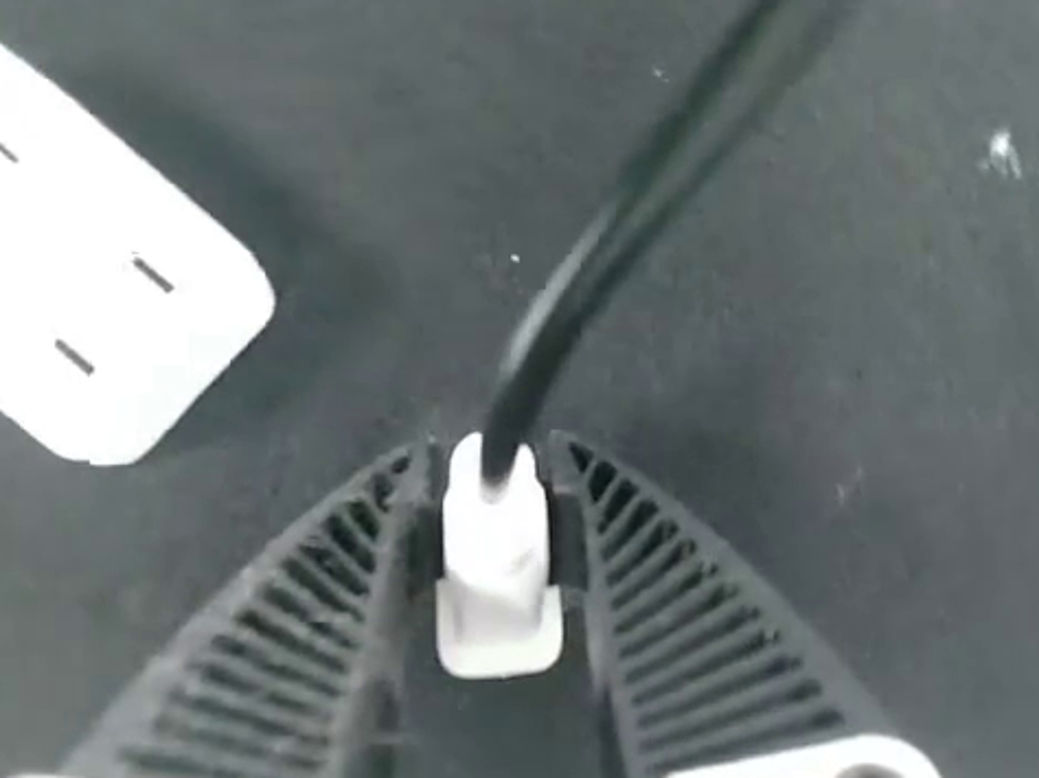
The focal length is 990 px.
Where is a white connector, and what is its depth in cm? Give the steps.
Location: (496, 601)
Edge pixels: (443, 556), (549, 556)
Size in the image = 549 - 443 = 106 px
True size: about 1.2 cm
Distance from the camera = focal length * true size / size in the image = 990 * 1.2 / 106 = 11.2 cm
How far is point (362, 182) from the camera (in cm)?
14.6
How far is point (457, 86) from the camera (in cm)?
14.8
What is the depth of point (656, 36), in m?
0.15
